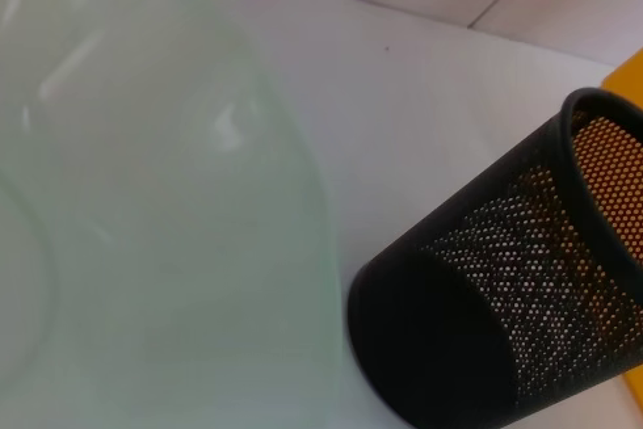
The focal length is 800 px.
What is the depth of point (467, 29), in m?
0.448
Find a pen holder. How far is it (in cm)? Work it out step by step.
Pixel: (534, 276)
Opposite edges: (462, 189), (617, 375)
Apparent span = sqrt((617 - 462)**2 + (375 - 189)**2) = 242 px
Real span ~ 7.6 cm
Distance = focal length * real span / apparent span = 800 * 7.6 / 242 = 25.1 cm
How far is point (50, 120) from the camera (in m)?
0.247
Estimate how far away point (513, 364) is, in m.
0.253
